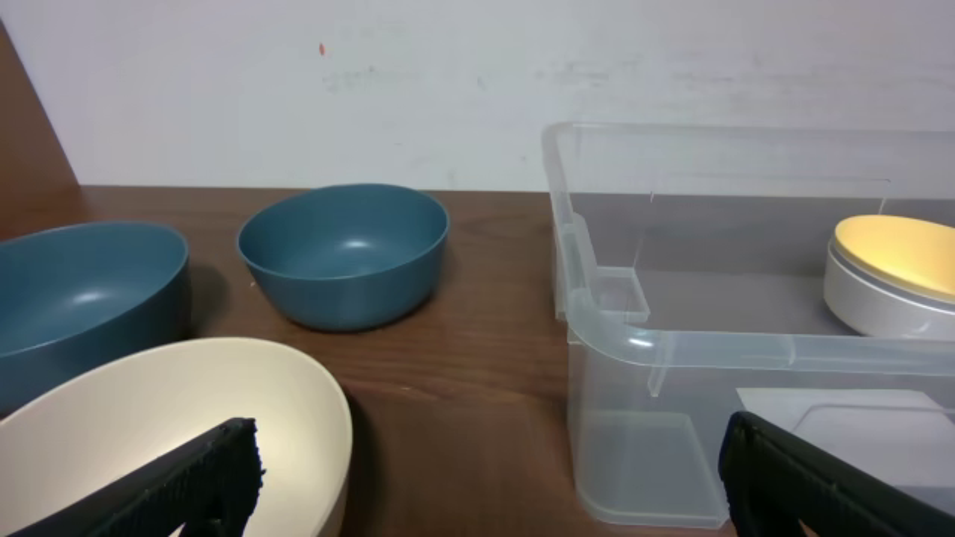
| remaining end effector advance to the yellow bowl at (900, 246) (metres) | 0.25 |
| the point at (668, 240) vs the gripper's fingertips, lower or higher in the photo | higher |
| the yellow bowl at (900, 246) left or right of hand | right |
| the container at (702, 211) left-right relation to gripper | right |
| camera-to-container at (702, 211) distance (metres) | 0.41 |
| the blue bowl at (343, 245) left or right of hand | left |
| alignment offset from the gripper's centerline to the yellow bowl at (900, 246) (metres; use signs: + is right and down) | 0.30, 0.07 |
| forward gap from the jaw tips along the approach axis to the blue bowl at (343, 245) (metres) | 0.36 |
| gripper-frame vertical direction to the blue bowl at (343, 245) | down |
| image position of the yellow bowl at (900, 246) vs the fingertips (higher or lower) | higher |
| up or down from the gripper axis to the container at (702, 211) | down |
